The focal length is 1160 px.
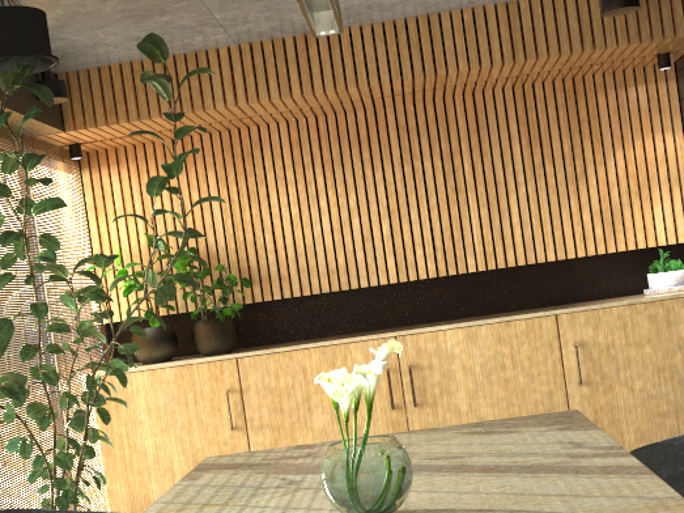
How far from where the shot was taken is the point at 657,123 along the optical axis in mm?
9332

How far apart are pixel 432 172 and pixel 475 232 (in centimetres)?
60

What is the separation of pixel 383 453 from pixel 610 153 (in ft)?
20.7

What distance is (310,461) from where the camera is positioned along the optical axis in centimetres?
503

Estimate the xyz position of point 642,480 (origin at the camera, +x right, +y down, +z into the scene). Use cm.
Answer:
(95, 71, 363)

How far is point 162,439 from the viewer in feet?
29.3

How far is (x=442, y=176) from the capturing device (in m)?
9.44

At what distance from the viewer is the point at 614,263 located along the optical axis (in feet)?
31.3

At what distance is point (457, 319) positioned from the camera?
31.0 ft

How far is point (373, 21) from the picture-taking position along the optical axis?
27.3ft

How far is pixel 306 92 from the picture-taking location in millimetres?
8376

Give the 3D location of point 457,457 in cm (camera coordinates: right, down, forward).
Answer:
(46, 80, 460)

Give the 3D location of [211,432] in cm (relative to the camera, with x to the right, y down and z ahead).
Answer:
(-101, 136, 891)

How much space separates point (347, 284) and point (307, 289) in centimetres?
32

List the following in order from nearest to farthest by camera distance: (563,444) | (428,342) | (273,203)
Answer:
(563,444) → (428,342) → (273,203)

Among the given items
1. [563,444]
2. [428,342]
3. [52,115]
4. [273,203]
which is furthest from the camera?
[273,203]

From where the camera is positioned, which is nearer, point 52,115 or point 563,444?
point 563,444

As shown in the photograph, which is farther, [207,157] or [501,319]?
[207,157]

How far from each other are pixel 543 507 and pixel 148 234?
6.37 m

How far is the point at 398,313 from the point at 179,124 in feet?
7.79

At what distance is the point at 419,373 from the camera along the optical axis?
28.9 ft

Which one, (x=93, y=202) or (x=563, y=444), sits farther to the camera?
(x=93, y=202)

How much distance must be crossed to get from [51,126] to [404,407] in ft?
10.9
